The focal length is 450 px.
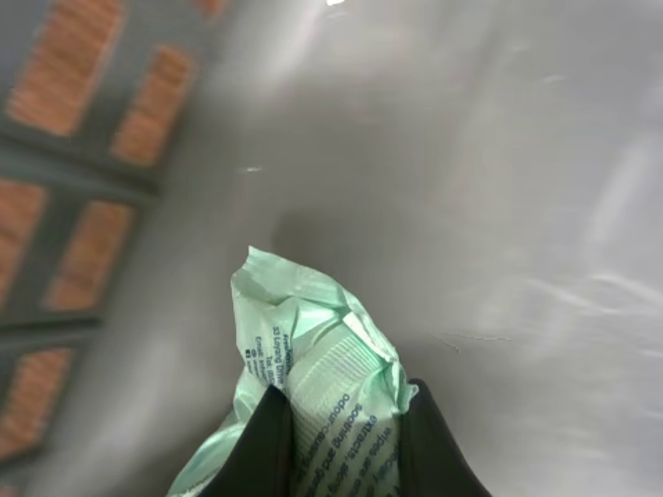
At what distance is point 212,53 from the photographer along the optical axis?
0.111 m

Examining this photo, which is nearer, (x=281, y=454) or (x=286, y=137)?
(x=281, y=454)

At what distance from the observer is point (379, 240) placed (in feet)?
0.373

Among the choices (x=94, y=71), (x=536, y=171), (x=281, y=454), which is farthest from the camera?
(x=536, y=171)

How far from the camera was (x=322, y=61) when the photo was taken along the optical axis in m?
0.118

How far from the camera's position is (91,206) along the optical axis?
0.098m

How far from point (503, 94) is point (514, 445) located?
8.6 cm

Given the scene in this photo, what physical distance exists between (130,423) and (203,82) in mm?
90

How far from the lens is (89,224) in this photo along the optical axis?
0.099m

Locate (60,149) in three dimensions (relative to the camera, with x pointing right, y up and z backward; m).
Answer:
(-0.052, 0.019, -0.086)

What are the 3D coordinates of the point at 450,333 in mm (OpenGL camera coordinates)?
(29, -21, -110)

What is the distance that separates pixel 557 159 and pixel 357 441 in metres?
0.081

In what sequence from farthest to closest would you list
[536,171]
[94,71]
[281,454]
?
[536,171]
[94,71]
[281,454]

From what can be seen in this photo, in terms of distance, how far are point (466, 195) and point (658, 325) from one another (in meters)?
0.053

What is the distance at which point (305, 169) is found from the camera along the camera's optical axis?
118mm

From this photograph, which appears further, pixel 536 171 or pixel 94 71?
pixel 536 171

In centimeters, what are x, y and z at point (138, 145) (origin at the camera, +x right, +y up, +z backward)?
(-4.4, 2.4, -10.3)

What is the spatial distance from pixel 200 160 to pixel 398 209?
0.174ft

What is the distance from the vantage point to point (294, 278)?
0.309 ft

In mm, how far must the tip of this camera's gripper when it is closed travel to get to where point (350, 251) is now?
39

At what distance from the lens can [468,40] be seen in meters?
0.112

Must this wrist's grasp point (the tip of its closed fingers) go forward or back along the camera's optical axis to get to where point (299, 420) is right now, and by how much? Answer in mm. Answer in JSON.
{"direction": "back", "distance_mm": 17}

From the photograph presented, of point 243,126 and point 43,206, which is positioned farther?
point 243,126

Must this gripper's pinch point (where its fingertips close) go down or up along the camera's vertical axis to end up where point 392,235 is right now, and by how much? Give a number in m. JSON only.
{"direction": "up", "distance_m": 0.037}

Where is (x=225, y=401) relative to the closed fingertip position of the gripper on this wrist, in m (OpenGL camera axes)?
(-0.028, -0.006, -0.022)

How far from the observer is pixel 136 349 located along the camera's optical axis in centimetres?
11.7

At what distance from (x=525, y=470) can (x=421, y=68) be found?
102 mm
